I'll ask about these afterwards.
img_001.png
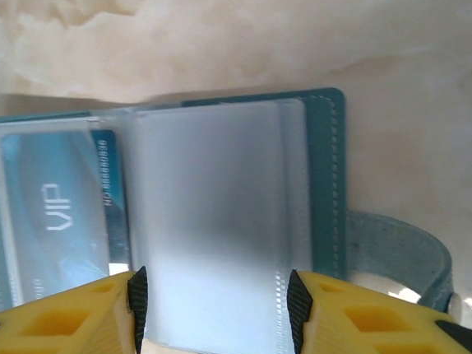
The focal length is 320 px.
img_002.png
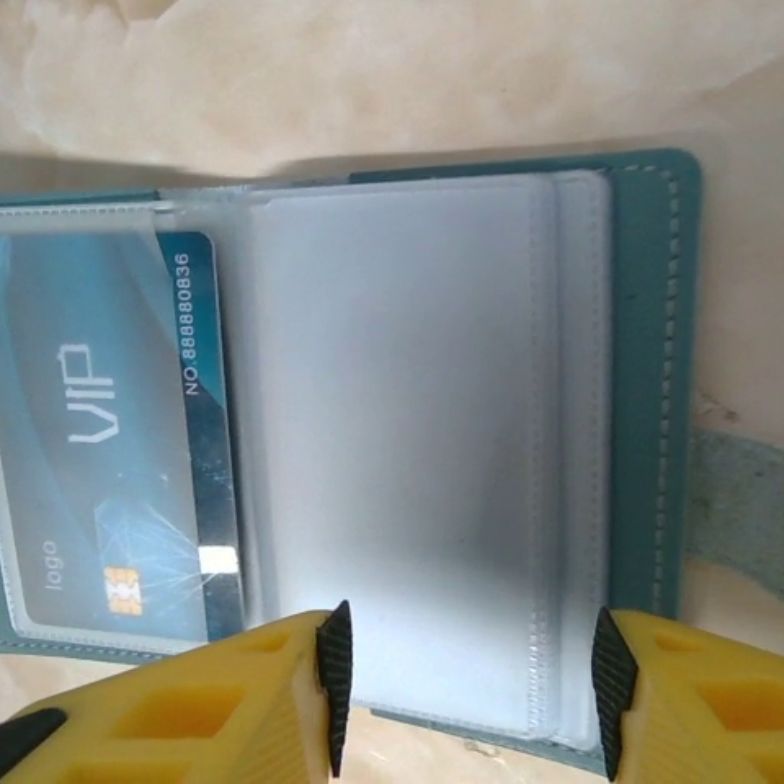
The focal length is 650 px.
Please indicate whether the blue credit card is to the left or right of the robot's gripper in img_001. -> Left
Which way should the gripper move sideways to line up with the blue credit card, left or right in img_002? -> Left
